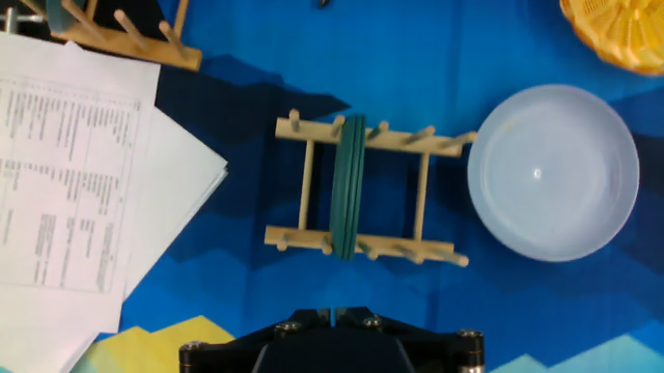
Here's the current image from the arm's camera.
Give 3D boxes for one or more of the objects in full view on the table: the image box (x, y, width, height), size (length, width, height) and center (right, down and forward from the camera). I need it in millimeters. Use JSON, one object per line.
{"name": "white bowl", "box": [468, 85, 171, 176], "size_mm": [191, 190, 23], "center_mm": [247, -14, 533]}

